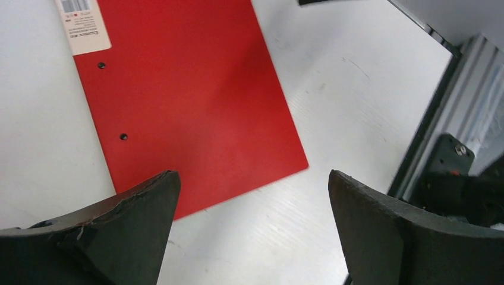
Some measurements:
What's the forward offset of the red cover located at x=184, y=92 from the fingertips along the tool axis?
17.1 centimetres.
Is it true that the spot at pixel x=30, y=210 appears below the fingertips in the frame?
Yes.
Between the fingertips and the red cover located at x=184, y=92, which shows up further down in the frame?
The fingertips.
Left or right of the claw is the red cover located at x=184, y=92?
Left.
